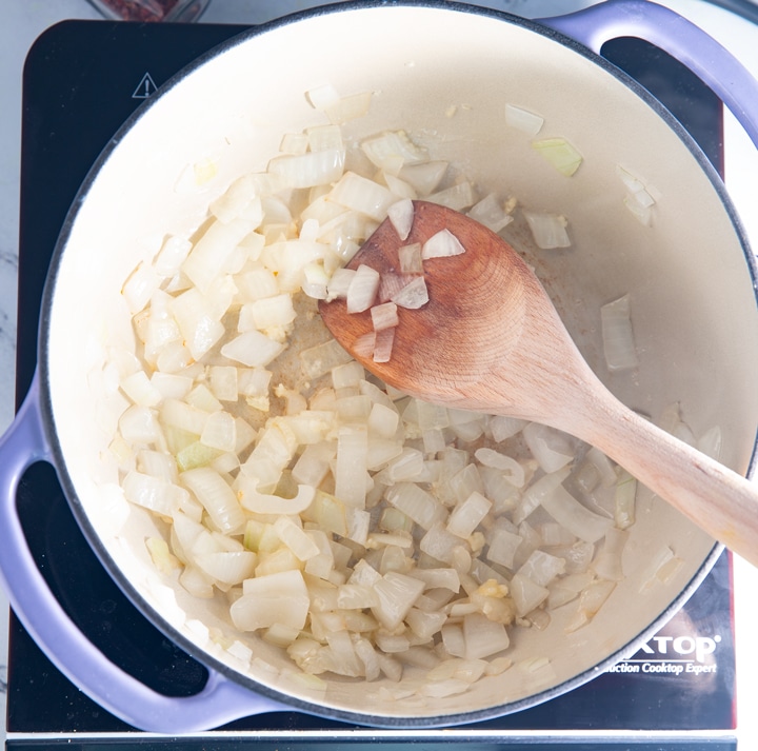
* **the chopped onion piece at (618,335) camera distance:** 0.425 m
* **width of the chopped onion piece at (618,335):** 0.011 m
* **the chopped onion piece at (618,335) end-to-end length:** 0.026 m
